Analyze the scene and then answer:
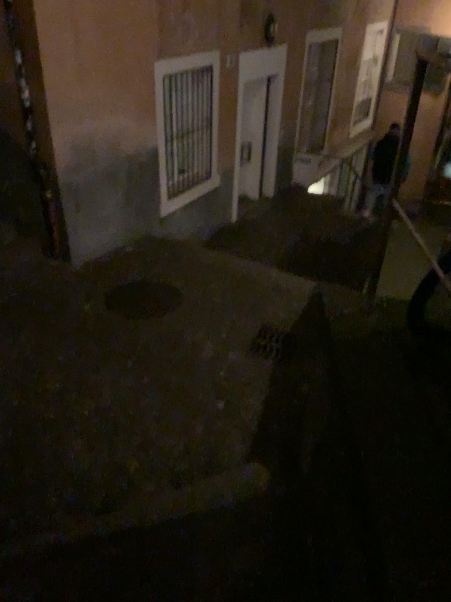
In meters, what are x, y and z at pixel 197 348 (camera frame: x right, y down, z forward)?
(-0.23, 0.45, 4.18)

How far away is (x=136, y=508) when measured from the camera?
2688 mm

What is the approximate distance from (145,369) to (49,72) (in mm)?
2742

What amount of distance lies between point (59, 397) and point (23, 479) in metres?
0.73

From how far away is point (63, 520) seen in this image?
8.63ft

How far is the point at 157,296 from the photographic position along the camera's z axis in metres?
4.92

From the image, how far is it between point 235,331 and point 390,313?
2.58m

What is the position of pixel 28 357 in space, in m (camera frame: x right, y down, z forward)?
(-1.55, 0.50, 3.95)

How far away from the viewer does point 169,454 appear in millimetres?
3135

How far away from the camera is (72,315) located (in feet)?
14.8

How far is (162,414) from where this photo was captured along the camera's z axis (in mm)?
3463

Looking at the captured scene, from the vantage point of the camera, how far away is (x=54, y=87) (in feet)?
14.8

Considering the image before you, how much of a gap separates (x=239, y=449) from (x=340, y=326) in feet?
5.25

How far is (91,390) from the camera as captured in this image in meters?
3.65

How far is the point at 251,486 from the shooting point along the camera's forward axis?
8.65 ft

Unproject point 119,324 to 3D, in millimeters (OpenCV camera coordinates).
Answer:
(-924, 265, 4418)
